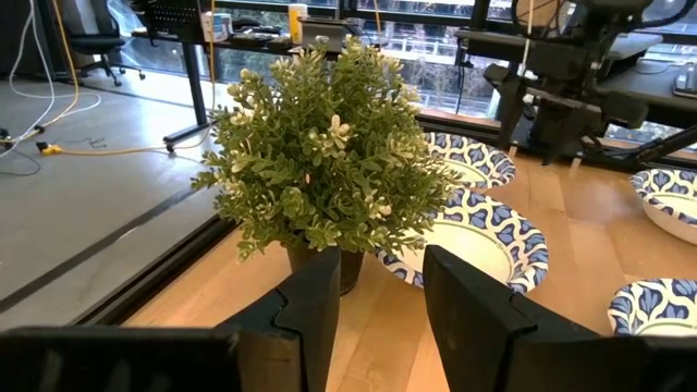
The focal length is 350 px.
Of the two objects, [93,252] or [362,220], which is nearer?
[362,220]

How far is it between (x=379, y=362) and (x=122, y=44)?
424.3cm

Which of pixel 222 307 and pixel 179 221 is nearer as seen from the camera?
pixel 222 307

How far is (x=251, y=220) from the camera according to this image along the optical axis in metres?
0.237

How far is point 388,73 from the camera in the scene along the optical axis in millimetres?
254

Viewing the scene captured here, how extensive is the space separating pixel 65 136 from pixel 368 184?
10.343ft

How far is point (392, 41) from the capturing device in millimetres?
3018

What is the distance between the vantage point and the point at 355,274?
344 millimetres

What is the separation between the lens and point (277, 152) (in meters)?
0.231

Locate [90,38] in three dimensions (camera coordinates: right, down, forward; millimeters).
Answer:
(-2477, -1526, 3311)

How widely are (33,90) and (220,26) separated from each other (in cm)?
249.4

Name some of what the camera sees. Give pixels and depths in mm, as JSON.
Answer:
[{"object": "plant", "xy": [321, 163], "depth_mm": 232}]

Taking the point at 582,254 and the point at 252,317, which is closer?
the point at 252,317

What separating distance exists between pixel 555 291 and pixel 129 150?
2723mm

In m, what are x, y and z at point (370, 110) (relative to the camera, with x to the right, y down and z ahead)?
(0.013, -0.062, 0.245)

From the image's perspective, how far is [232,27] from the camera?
2269mm

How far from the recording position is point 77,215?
1786 mm

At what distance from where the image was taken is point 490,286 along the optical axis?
0.076 metres
